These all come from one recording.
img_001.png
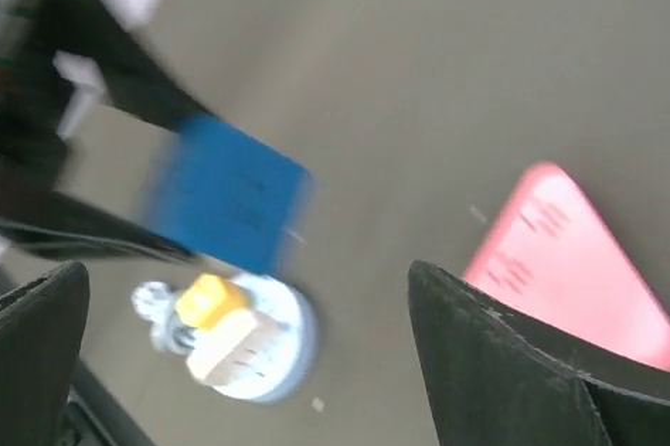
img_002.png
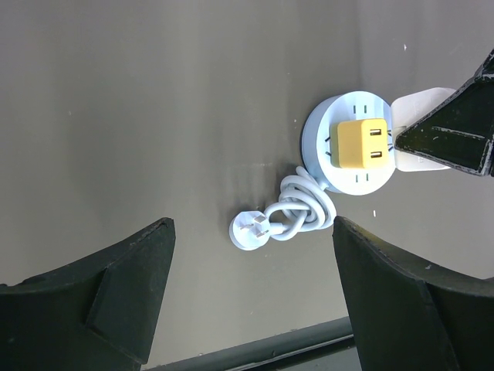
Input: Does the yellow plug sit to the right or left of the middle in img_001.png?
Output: left
